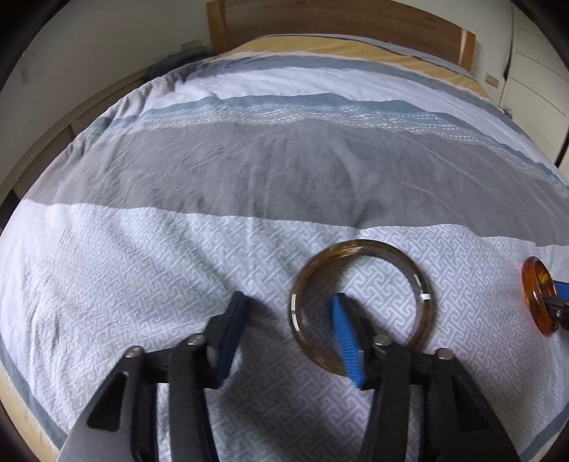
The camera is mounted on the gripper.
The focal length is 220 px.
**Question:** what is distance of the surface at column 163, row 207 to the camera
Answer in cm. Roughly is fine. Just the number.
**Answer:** 14

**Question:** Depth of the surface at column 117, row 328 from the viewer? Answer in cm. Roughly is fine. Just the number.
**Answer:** 9

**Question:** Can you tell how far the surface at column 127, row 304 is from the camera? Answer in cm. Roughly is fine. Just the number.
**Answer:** 9

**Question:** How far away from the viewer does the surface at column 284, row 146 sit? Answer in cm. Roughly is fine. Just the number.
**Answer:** 18

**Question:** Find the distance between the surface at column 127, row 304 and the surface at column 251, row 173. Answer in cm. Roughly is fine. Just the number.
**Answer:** 12

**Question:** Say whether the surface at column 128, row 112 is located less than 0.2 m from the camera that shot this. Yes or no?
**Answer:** No

